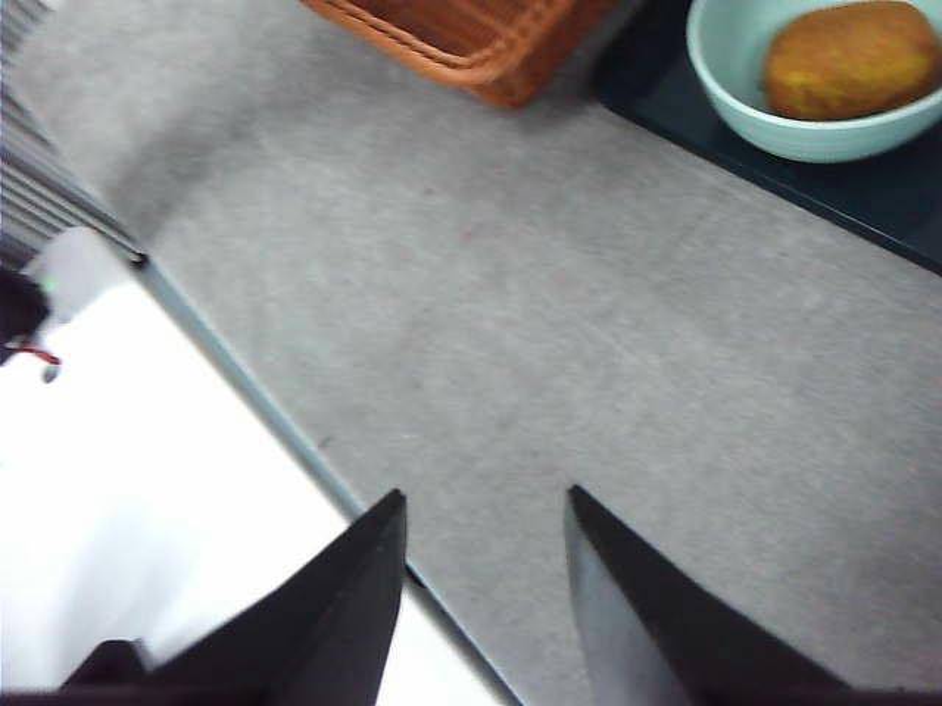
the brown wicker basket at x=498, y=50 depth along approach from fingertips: 0.252 m
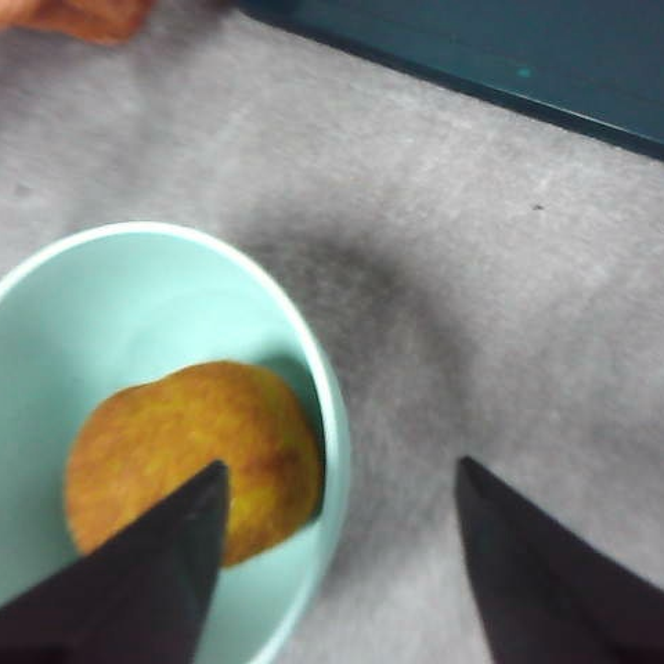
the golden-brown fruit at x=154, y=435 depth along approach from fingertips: 0.033 m
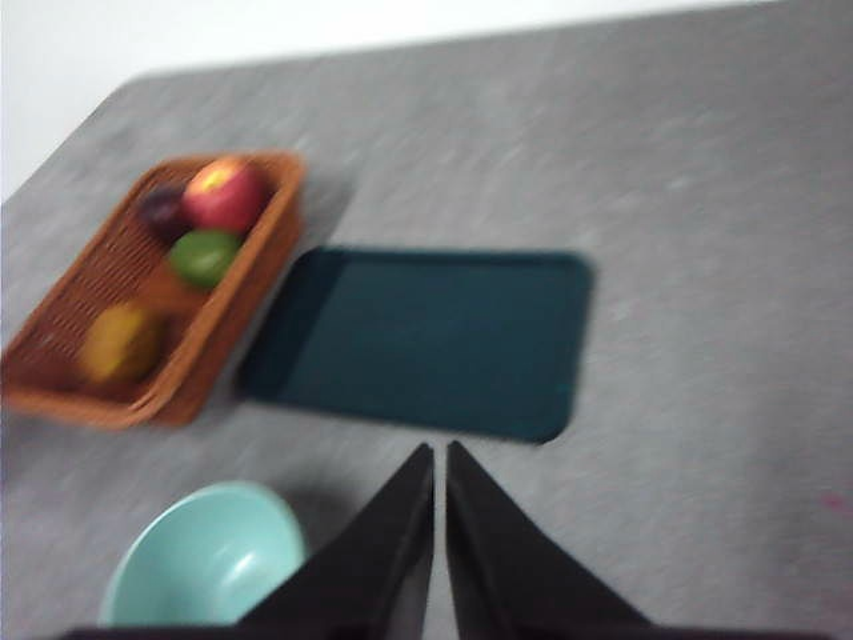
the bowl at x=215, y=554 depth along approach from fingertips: 0.195 m
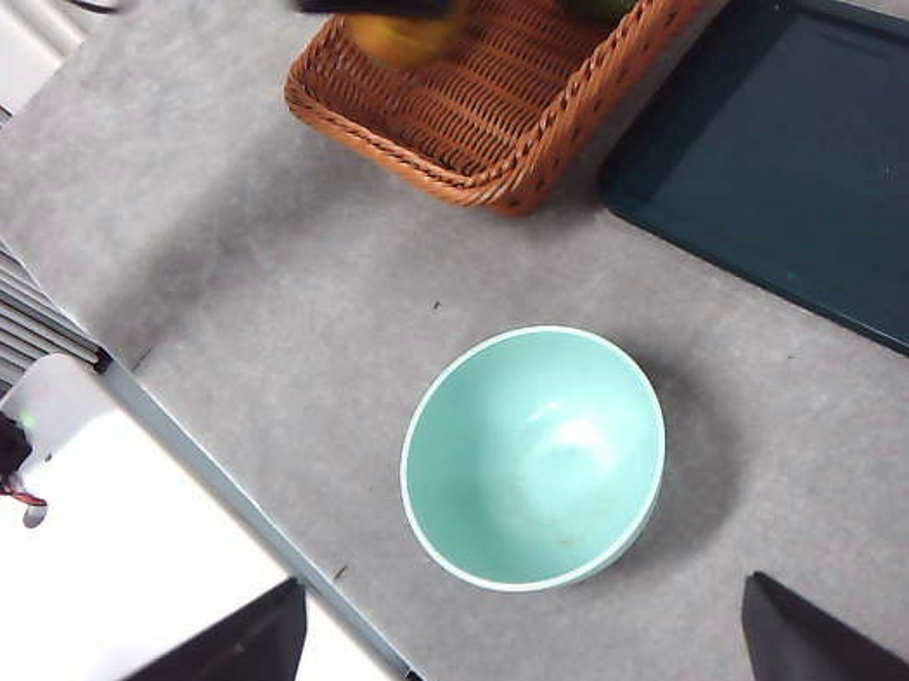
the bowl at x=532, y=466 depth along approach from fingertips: 0.245 m
